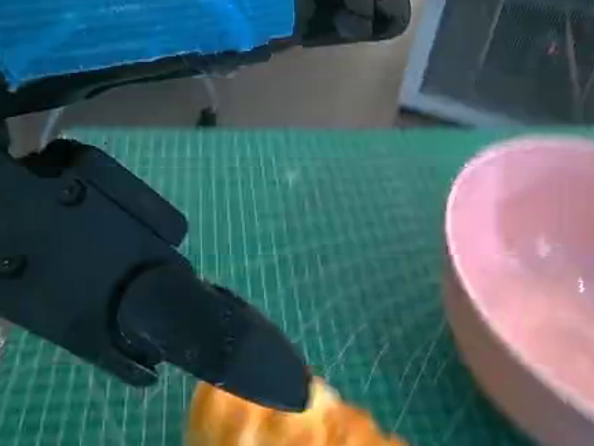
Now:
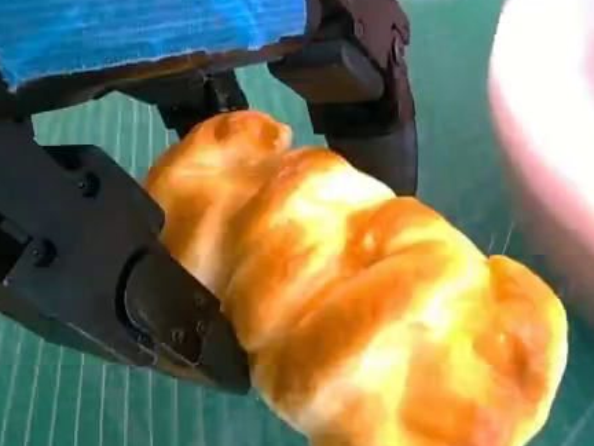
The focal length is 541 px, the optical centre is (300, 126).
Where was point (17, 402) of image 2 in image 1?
[14, 425]
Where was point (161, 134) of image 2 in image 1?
hidden
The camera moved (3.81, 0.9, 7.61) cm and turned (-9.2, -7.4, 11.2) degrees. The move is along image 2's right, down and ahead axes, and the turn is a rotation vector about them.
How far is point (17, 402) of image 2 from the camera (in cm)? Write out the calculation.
In image 1: (14, 425)
Lens distortion: small
Corrected for the turn = (14, 425) rotated by (9.2, 7.4, -11.2) degrees = (162, 346)
Disparity in x = 162 - 17 = 145 px
Pixels from centre = 162 - 300 = -138 px
Depth = (focal length * move right - pixels from centre * move ahead) / disparity = (541 * 3.81 - (-138) * 7.61) / 145 = (2061.21 - (-1050.18)) / 145 = 3111.39 / 145 = 21.5 cm
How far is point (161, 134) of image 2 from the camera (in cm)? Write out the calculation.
In image 1: hidden, so can't triangulate
Depth by eye ≈ 31.1 cm
